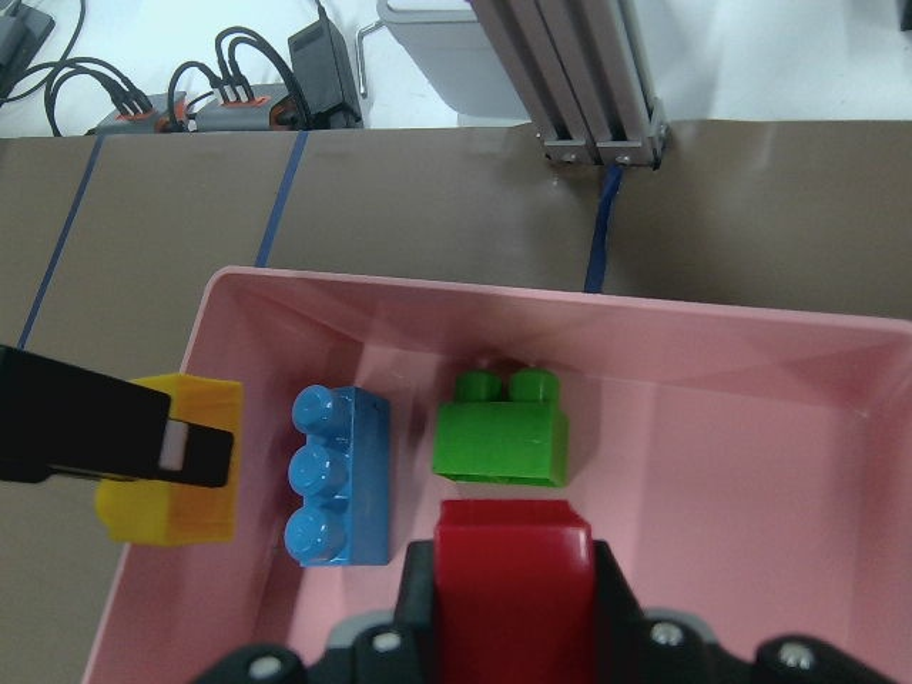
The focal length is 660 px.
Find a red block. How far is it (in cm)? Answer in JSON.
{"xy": [515, 563], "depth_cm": 13.2}
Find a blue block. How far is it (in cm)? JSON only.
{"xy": [339, 470], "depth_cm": 34.4}
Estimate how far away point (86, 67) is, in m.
0.67
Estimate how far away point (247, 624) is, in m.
0.39
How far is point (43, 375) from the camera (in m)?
0.19
